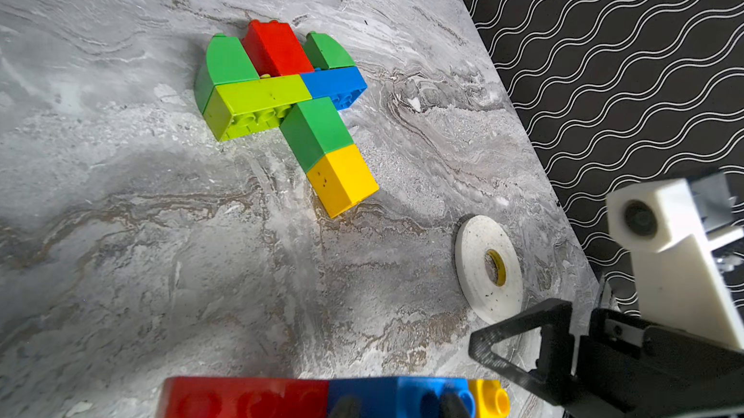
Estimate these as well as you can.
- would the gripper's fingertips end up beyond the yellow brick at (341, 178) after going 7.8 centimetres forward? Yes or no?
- No
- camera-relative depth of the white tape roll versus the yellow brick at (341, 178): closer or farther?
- Farther
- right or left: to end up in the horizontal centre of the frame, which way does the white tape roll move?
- Left
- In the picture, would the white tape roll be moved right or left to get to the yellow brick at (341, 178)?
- Left
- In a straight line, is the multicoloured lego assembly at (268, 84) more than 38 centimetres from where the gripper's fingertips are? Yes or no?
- No
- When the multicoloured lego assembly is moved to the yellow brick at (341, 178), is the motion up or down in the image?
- Down
